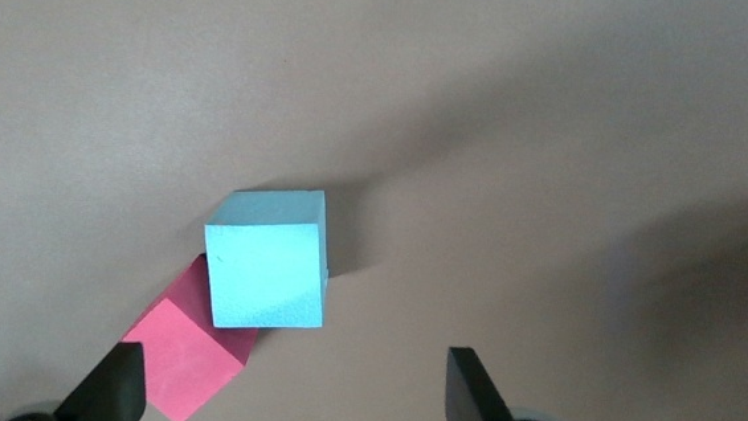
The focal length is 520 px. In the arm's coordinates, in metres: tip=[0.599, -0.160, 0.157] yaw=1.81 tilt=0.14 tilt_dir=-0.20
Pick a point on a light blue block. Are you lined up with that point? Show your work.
Light blue block: pixel (269, 277)
Going straight down, the gripper lands at: (320, 257)
Error right in the image ≈ -0.027 m
Error up in the image ≈ -0.011 m
Image right, in the arm's axes = (cos(yaw), sin(yaw)) = (cos(1.81), sin(1.81)) = (-0.237, 0.972)
Image up, in the arm's axes = (-sin(yaw), cos(yaw)) = (-0.972, -0.237)
Move = error right × image right + error up × image up = -0.027 × (-0.237, 0.972) + (-0.011) × (-0.972, -0.237) = (0.017, -0.024) m
Target = tip + move = (0.599, -0.160) + (0.017, -0.024) = (0.616, -0.184) m
Distance to move = √(0.017² + (-0.024)²) = 0.029 m
Lined up (within 0.02 m)? 0.029 ≥ 0.02, so no
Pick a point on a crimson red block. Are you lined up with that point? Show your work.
Crimson red block: pixel (186, 359)
Going straight down, the gripper lands at: (320, 257)
Error right in the image ≈ -0.078 m
Error up in the image ≈ -0.062 m
Image right, in the arm's axes = (cos(yaw), sin(yaw)) = (cos(1.81), sin(1.81)) = (-0.237, 0.972)
Image up, in the arm's axes = (-sin(yaw), cos(yaw)) = (-0.972, -0.237)
Move = error right × image right + error up × image up = -0.078 × (-0.237, 0.972) + (-0.062) × (-0.972, -0.237) = (0.079, -0.061) m
Target = tip + move = (0.599, -0.160) + (0.079, -0.061) = (0.678, -0.221) m
Distance to move = √(0.079² + (-0.061)²) = 0.100 m
Lined up (within 0.02 m)? 0.100 ≥ 0.02, so no
